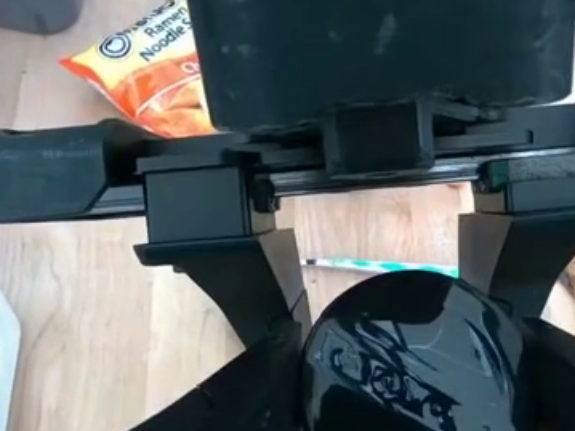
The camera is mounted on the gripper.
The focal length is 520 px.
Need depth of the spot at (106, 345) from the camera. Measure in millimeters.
The spot at (106, 345) sits about 330 mm away.
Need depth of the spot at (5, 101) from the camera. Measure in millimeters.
The spot at (5, 101) sits about 378 mm away.
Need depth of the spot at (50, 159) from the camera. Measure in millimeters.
The spot at (50, 159) sits about 118 mm away.
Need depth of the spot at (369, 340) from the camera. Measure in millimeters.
The spot at (369, 340) sits about 96 mm away.
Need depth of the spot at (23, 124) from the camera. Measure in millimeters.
The spot at (23, 124) sits about 374 mm away.
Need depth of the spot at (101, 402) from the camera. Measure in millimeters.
The spot at (101, 402) sits about 317 mm away.
